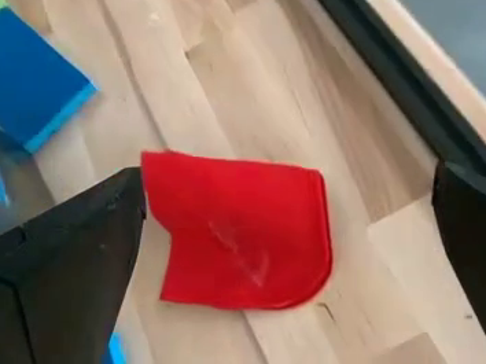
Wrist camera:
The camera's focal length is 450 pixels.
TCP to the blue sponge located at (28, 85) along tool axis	20.8 cm
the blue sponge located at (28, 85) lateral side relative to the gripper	left
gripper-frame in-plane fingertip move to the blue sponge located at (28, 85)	17.4 cm to the left, then 3.6 cm down
